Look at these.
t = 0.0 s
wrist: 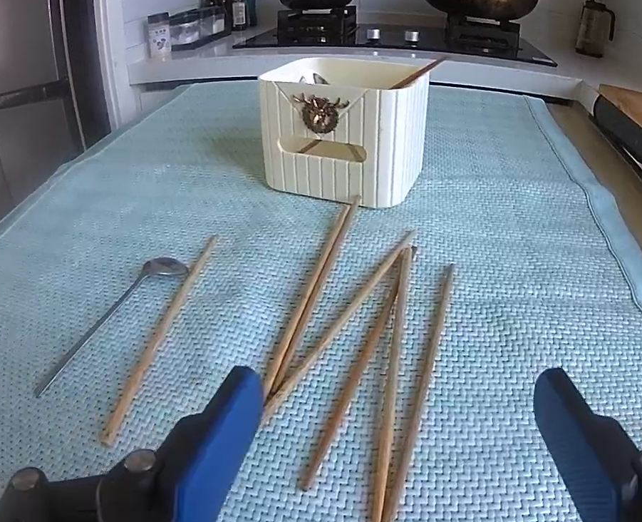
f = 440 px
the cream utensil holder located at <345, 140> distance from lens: 41.5 cm
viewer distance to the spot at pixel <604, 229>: 39.8 cm
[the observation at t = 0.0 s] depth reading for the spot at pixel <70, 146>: 103.6 cm
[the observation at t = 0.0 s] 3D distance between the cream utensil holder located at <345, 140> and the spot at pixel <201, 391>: 26.6 cm
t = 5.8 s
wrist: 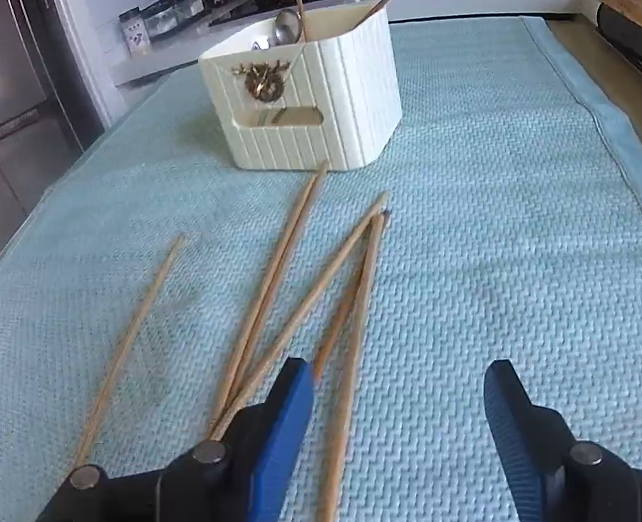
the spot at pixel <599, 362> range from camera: 20.1 cm
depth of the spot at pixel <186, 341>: 29.1 cm
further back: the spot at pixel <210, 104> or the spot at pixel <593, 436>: The spot at pixel <210, 104>
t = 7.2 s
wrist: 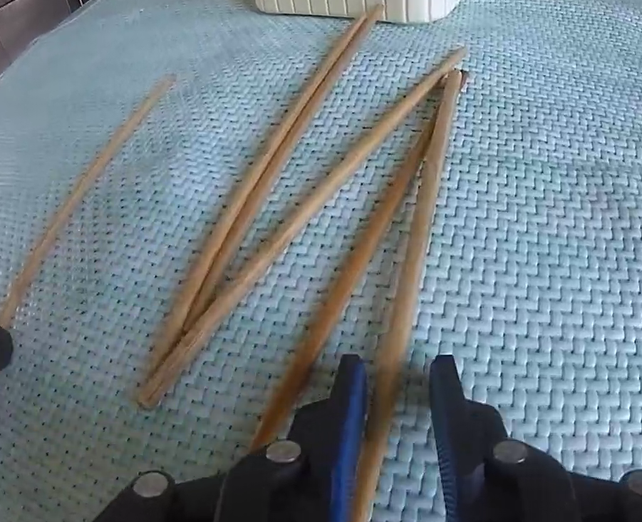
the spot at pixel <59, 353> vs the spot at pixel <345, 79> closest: The spot at pixel <59, 353>
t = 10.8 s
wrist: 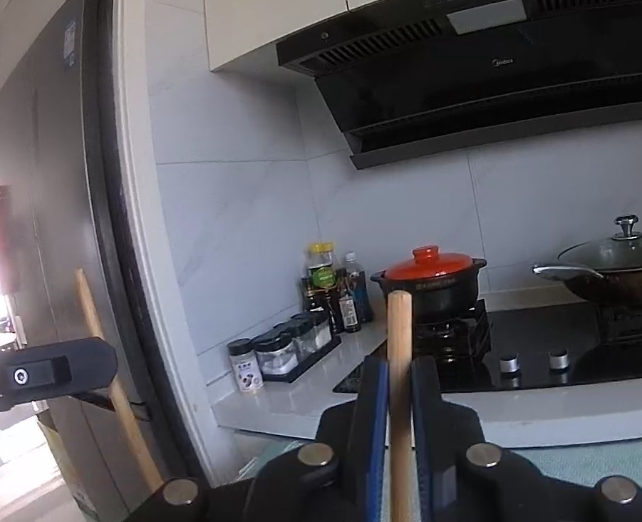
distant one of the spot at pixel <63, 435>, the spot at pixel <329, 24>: The spot at pixel <63, 435>
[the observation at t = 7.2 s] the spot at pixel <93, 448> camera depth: 12.9 cm
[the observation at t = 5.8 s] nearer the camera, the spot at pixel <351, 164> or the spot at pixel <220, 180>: The spot at pixel <351, 164>
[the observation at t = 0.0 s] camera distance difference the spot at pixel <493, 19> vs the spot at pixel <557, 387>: 79.8 cm
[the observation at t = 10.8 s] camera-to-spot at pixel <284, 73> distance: 111.9 cm
